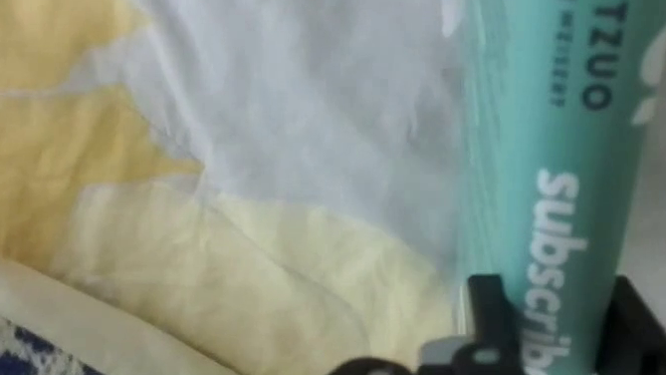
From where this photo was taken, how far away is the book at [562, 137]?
12.3 cm
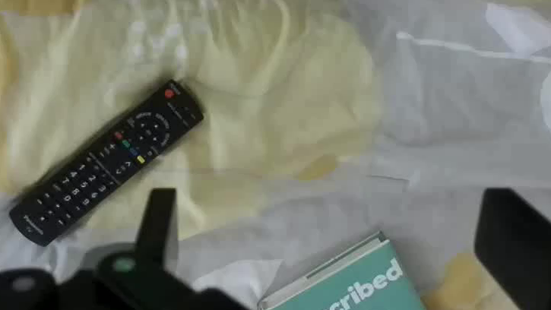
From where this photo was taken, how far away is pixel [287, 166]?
57.5 cm
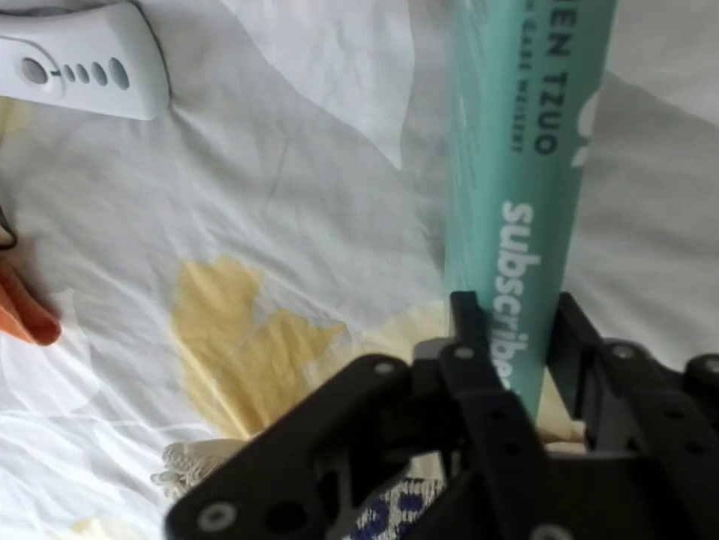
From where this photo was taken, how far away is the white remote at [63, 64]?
32.1 cm
